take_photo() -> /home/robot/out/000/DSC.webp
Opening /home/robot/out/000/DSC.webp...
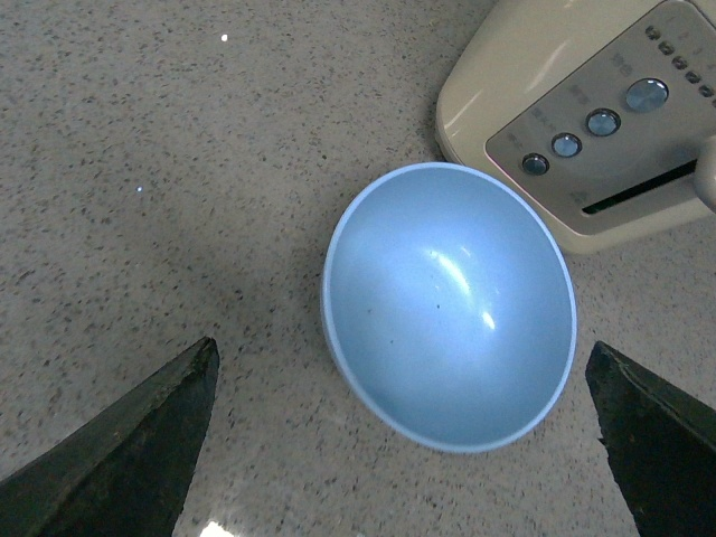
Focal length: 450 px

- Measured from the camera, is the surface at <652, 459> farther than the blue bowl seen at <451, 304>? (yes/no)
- No
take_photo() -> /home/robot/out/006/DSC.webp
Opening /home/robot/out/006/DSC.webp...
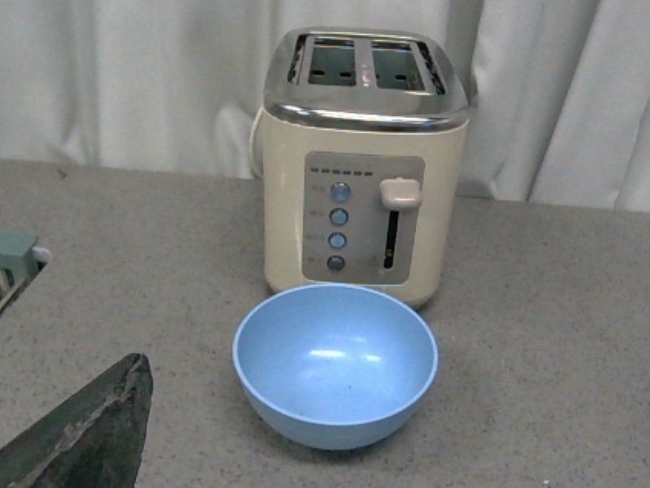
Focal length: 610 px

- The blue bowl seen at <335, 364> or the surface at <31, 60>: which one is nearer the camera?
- The blue bowl seen at <335, 364>
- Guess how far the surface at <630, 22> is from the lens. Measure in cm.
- 58.7 cm
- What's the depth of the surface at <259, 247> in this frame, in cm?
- 61.4 cm
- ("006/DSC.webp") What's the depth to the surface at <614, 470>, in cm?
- 39.2 cm
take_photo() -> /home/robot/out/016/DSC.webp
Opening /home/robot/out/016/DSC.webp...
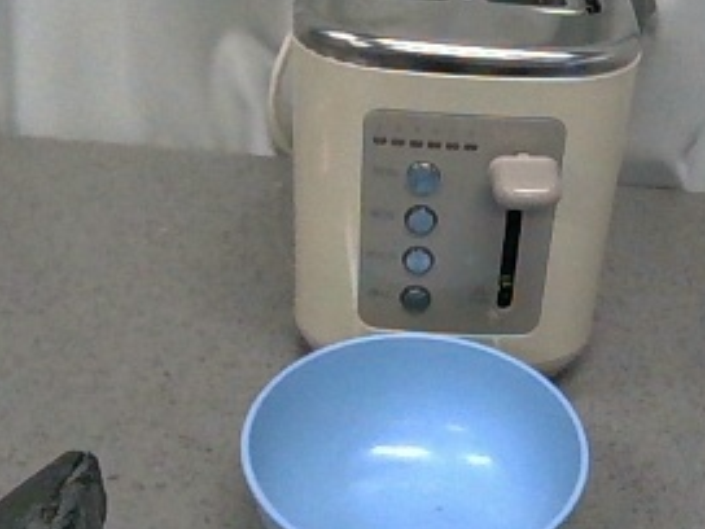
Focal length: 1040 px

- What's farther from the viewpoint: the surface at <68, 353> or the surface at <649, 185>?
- The surface at <649, 185>
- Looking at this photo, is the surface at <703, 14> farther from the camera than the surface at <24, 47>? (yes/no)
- No
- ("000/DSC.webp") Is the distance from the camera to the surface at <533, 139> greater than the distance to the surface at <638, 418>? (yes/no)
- Yes
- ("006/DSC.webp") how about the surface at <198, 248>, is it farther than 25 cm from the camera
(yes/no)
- Yes
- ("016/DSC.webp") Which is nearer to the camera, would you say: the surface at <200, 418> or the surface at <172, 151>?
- The surface at <200, 418>
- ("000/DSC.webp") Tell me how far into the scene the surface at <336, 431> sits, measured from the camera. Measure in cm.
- 22.3 cm
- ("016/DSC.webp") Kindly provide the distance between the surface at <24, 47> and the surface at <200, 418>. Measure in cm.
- 35.1 cm
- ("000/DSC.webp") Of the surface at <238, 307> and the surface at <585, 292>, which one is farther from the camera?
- The surface at <585, 292>
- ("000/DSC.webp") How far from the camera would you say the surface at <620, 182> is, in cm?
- 21.7 cm
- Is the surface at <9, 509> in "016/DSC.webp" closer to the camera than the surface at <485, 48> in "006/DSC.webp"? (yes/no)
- Yes
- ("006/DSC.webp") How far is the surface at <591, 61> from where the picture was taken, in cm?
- 60.8 cm
